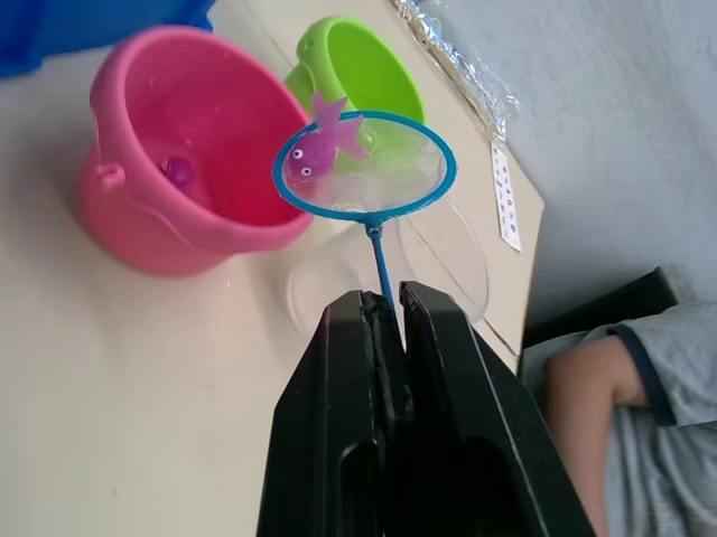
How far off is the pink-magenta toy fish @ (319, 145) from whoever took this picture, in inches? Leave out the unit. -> 7.8
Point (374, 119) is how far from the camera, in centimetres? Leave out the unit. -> 20.7
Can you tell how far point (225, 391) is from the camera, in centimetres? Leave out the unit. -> 26.3
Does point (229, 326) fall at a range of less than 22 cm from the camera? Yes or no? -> No.
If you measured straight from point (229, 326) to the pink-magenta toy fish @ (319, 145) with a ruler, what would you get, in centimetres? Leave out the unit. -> 13.9
